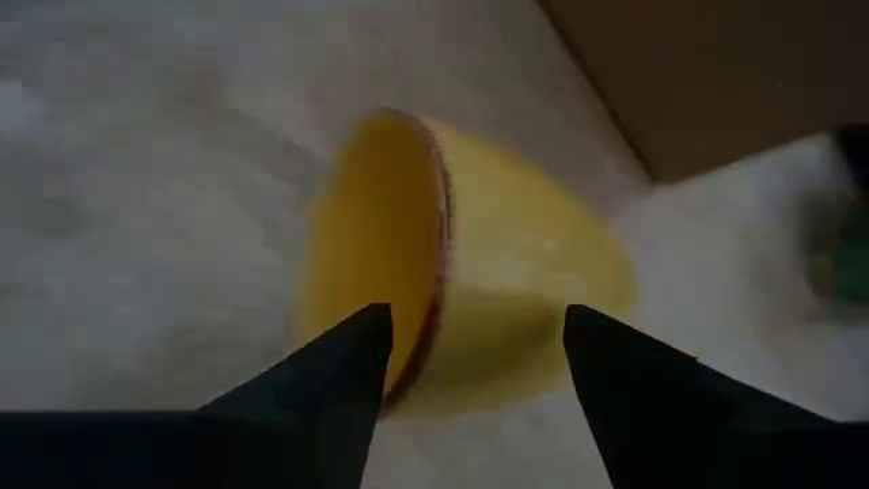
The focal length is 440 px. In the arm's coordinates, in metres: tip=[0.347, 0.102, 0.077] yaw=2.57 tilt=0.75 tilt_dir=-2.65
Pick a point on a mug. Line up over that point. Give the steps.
Mug: at (503, 284)
Spot straight below the gripper: (478, 321)
Error right in the image ≈ 0.000 m
Error up in the image ≈ 0.007 m
Image right, in the arm's axes = (cos(yaw), sin(yaw)) = (cos(2.57), sin(2.57)) = (-0.841, 0.541)
Image up, in the arm's axes = (-sin(yaw), cos(yaw)) = (-0.541, -0.841)
Move = error right × image right + error up × image up = 0.000 × (-0.841, 0.541) + 0.007 × (-0.541, -0.841) = (-0.004, -0.006) m
Target = tip + move = (0.347, 0.102) + (-0.004, -0.006) = (0.343, 0.096) m
Distance to move = √((-0.004)² + (-0.006)²) = 0.007 m
Lined up before moving (within 0.02 m)? 0.007 < 0.02, so yes
